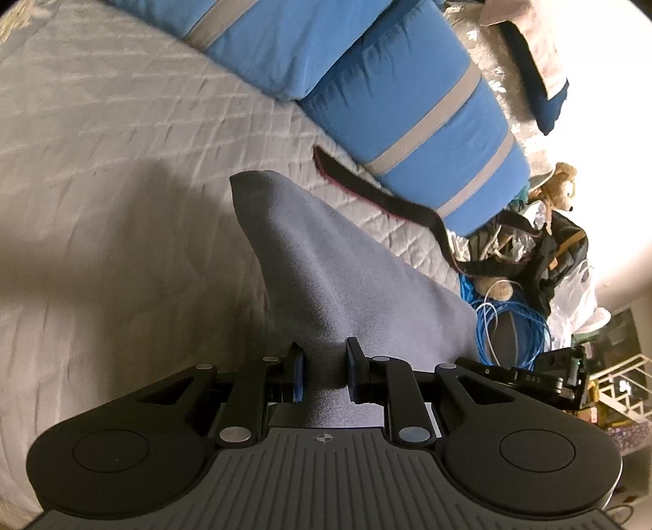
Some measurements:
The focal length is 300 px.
In the actual world, the surface at 241,168 is how far from the surface at 232,331 (cm)? Just the number.

18.6

If I'm looking through this camera, how far away is the surface at 232,331 (cm)? Just the number.

23.8

Does the surface at 382,175 appear closer to the camera than the surface at 241,168 in this picture? True or false?

False.

distance from the surface at 126,108 to the surface at 582,264 (cm)? Just the number.

161.8

Between the surface at 190,60 and the surface at 483,120, how far is it (cm)? Just the number.

58.8

How much farther into the scene does the surface at 582,264 lie than the surface at 483,120 (cm)? Just the number.

47.9

Is it the case that the surface at 126,108 is closer to the camera than the surface at 190,60? True or false?

True.

